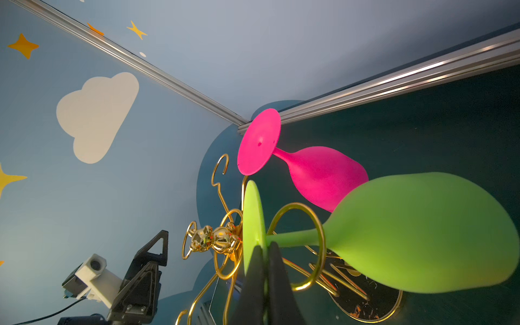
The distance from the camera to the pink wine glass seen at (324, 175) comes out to 23 centimeters.
